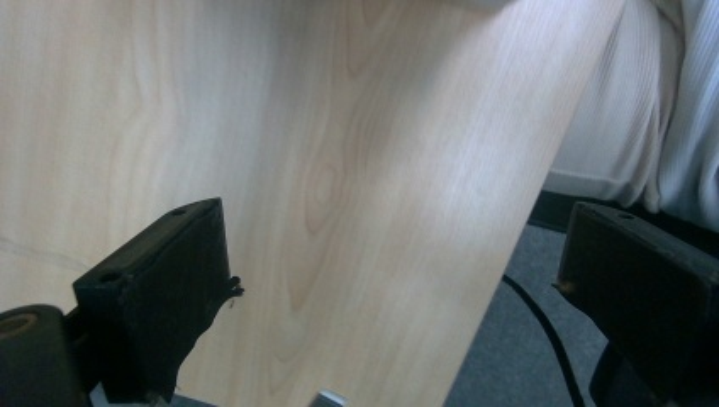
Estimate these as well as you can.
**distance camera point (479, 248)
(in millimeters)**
approximately 229 mm

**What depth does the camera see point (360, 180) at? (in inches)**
approximately 8.7 in

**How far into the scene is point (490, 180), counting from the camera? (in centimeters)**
approximately 22.0 cm

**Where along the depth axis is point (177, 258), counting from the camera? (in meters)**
approximately 0.073 m

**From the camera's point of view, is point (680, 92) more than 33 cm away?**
no

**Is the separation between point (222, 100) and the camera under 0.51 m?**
yes

